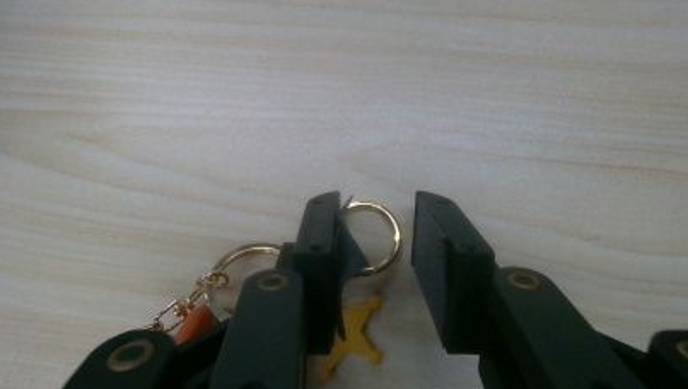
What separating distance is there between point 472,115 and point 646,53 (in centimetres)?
5.6

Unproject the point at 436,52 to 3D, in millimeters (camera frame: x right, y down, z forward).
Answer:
(30, -47, 122)

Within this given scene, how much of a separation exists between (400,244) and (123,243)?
0.314 feet

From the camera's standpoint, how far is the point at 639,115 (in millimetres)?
114

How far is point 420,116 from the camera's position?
12.1 cm

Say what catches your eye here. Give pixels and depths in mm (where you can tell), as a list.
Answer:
- gold ring (371,239)
- yellow star charm (354,338): 117 mm

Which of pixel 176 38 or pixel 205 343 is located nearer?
pixel 205 343

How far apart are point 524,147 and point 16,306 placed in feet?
0.60

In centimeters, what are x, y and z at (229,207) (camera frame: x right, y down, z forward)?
(-3.9, 0.4, 12.6)

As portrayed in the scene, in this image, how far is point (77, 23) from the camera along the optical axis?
0.14 metres

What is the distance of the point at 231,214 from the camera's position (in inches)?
4.95

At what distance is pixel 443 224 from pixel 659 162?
0.273ft

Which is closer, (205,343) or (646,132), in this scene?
(205,343)

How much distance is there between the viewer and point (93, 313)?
12.9 cm

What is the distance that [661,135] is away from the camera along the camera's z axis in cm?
11.3

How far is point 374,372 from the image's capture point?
0.12 m

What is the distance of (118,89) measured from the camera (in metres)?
0.13
